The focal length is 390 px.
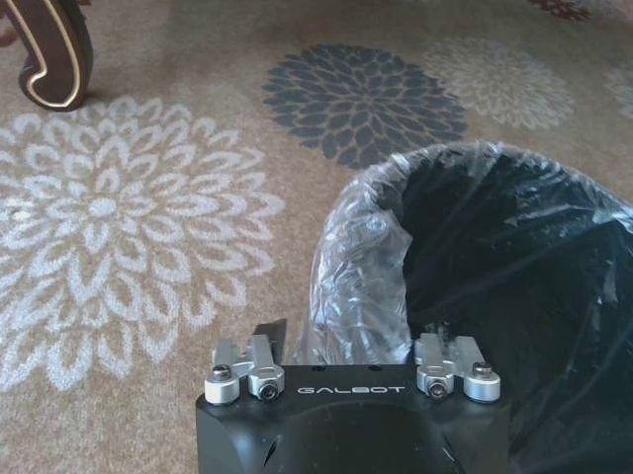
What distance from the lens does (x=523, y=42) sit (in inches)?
37.70

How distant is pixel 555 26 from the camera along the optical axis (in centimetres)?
104.8

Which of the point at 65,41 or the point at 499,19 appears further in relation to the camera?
the point at 499,19

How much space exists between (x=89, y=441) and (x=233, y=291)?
19.4cm

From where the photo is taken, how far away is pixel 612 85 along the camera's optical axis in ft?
2.962

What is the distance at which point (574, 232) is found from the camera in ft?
0.853

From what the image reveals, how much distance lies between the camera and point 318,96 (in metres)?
0.695

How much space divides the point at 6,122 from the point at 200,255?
0.352 meters

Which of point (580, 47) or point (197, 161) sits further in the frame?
point (580, 47)

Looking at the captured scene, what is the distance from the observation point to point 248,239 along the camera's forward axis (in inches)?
19.56

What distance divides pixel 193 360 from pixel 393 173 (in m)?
0.292

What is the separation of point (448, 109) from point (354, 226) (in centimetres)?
64.3

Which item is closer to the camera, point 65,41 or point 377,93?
point 65,41

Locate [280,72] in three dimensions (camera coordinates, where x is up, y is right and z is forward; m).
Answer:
(0.314, -0.070, 0.717)

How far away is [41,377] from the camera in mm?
368

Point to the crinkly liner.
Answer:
(360, 268)

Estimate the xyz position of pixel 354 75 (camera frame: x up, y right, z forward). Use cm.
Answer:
(32.3, 7.0, 75.1)

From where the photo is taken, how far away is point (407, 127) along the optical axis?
684 mm
